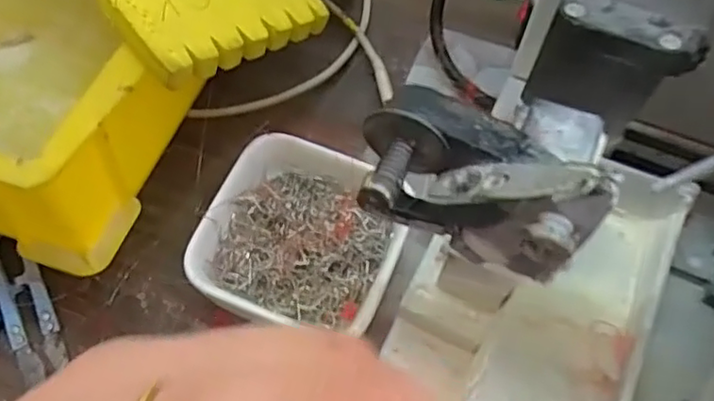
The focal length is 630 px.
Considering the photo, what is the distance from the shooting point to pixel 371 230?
10.75 inches

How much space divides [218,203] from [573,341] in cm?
15.6

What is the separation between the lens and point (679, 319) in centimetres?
26.0

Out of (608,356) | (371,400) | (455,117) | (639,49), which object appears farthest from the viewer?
(608,356)

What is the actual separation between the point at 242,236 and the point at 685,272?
186 mm

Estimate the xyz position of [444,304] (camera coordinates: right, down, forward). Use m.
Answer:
(0.034, 0.041, 0.248)

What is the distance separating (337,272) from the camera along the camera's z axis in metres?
0.27

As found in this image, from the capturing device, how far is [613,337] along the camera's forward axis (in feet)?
0.77

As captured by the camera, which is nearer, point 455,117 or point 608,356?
point 455,117

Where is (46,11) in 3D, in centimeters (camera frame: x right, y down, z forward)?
(-17.3, -10.5, 34.2)

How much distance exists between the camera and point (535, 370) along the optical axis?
0.808ft

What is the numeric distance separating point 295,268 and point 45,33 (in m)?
0.20

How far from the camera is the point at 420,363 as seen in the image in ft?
0.81

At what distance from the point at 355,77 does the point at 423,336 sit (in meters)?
0.16

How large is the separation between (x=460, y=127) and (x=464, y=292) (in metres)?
0.10

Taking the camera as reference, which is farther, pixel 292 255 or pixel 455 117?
pixel 292 255

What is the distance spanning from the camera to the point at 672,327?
0.26 meters

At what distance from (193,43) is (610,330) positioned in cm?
18.4

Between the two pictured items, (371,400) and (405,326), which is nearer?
(371,400)

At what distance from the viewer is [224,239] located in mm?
275

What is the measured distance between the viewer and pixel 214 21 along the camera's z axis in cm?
23.6

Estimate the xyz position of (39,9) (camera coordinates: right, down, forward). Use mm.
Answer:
(-177, -106, 343)

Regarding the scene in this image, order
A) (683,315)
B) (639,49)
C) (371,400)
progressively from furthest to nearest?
1. (683,315)
2. (639,49)
3. (371,400)
